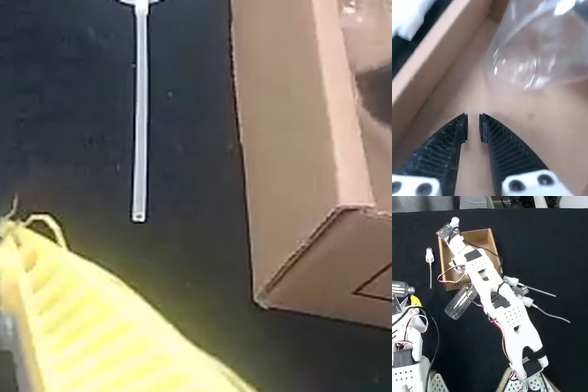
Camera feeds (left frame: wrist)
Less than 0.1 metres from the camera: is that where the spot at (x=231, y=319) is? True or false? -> False.
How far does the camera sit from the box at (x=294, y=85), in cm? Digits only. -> 22.9
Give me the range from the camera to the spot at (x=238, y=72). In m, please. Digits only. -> 0.269
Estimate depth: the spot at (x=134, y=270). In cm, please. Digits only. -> 22.0
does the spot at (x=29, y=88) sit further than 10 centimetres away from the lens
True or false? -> True.
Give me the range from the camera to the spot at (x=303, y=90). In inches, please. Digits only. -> 8.8
